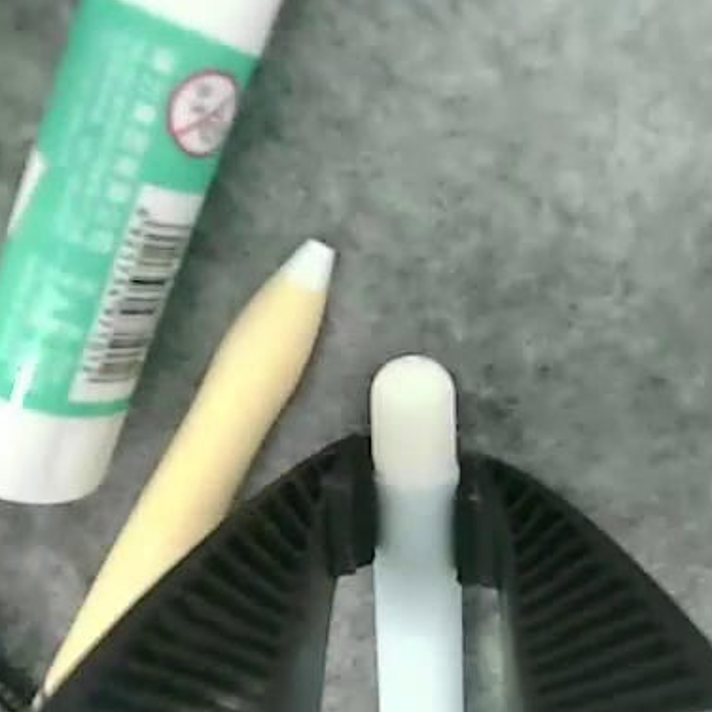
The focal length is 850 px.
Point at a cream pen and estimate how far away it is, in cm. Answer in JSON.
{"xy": [218, 449], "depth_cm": 10.8}
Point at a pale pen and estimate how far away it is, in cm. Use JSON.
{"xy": [415, 428], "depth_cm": 10.8}
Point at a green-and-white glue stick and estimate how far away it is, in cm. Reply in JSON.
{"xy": [142, 201], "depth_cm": 9.5}
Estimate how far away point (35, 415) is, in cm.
10.0
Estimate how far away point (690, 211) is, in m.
0.109
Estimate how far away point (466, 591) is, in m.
0.119
